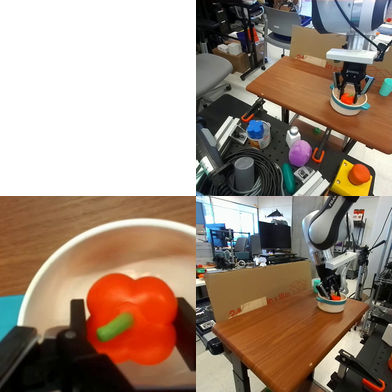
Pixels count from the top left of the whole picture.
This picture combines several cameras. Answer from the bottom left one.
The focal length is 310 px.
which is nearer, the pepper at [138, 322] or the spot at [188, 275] It looks like the pepper at [138, 322] is nearer.
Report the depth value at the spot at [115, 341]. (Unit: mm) Estimated at 151 millimeters.
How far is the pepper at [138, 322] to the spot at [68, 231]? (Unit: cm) About 10.1 centimeters, straight-line.
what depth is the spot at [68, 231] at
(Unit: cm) About 22.3 centimeters from the camera.
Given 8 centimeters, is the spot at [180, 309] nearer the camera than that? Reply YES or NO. NO
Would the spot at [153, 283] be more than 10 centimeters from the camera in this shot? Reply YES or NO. YES
